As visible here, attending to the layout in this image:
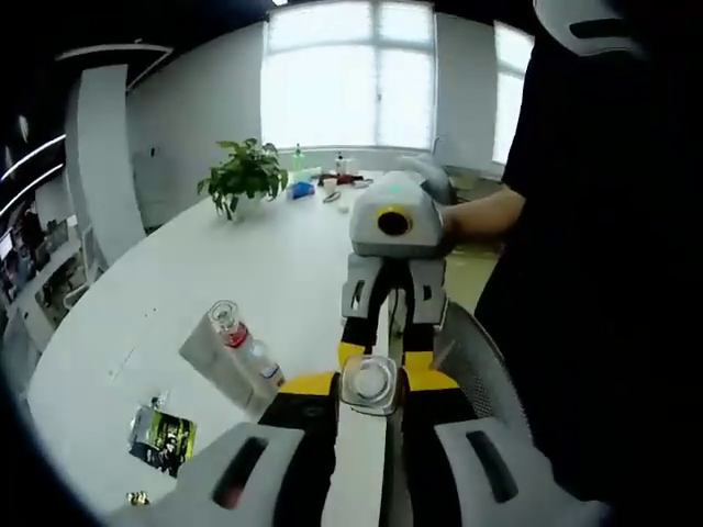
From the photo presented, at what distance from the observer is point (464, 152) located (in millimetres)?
1943

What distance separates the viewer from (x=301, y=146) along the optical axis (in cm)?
211.5

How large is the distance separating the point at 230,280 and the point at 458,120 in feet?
7.588

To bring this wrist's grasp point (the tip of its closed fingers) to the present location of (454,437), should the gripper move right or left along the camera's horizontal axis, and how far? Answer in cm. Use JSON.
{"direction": "right", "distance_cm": 3.0}

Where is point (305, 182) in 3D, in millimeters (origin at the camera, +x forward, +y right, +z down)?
(1152, -264, -419)

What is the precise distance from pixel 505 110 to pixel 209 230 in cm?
273.2

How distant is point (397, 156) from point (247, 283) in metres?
1.977

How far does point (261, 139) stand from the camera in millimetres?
2036

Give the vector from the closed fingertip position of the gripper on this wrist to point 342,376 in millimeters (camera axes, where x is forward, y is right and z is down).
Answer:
(-20, -4, 5)

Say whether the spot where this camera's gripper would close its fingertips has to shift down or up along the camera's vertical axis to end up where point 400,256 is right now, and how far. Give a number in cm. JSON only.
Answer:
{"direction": "up", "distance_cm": 5.5}

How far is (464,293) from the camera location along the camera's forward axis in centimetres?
166.0

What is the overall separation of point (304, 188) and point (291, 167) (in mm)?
1244

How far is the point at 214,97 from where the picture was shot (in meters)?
1.722

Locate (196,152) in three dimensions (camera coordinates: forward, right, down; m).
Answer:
(2.038, -1.904, -1.312)

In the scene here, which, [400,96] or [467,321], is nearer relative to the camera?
[467,321]

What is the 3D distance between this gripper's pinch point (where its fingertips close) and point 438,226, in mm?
109

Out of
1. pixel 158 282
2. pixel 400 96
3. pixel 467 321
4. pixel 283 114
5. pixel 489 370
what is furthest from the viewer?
pixel 283 114

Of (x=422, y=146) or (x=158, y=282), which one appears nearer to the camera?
(x=158, y=282)

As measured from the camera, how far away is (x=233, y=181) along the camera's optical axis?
0.756 m

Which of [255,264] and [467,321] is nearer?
[467,321]

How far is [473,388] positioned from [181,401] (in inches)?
17.70

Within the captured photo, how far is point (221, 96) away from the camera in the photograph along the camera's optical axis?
1.728m

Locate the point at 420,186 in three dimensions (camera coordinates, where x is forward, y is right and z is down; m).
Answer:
(0.160, 0.047, -0.056)

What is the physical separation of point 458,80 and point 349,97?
3.611 feet

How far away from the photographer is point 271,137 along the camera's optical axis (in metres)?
2.067

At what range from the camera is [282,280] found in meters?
0.562

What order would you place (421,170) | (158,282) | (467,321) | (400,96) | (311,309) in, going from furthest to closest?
1. (400,96)
2. (158,282)
3. (311,309)
4. (467,321)
5. (421,170)
